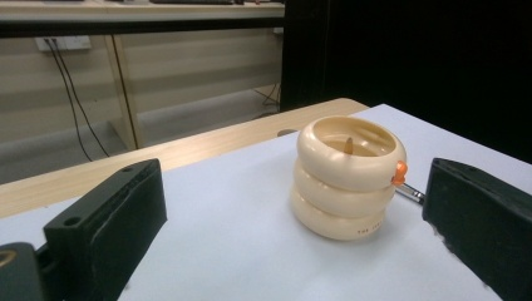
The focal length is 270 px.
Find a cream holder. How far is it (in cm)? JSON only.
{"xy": [349, 166], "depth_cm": 22.4}
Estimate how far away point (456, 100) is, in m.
0.931
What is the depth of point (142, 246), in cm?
7.9
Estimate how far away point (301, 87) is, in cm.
149.9
